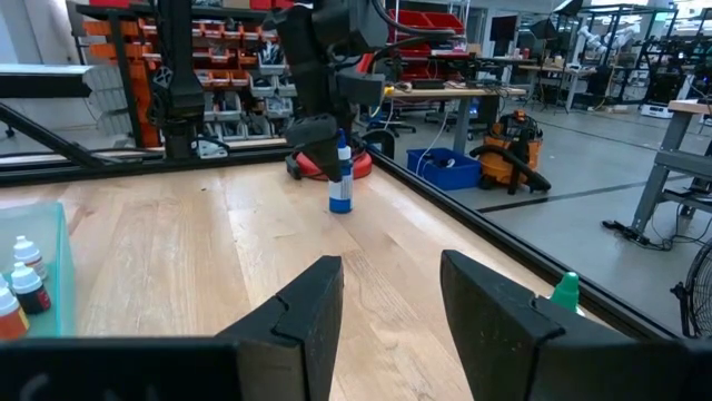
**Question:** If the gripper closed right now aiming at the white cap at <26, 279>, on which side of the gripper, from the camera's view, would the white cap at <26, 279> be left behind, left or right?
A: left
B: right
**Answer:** A

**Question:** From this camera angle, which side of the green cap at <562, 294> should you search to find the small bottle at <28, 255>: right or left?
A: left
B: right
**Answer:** A

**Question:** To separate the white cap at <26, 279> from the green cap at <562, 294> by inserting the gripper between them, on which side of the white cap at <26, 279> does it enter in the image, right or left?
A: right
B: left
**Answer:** A

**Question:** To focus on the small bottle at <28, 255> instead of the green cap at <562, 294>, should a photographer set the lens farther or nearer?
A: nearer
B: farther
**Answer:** B

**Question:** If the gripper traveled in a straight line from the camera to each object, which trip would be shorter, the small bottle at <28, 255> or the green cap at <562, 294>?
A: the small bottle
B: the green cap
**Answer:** B

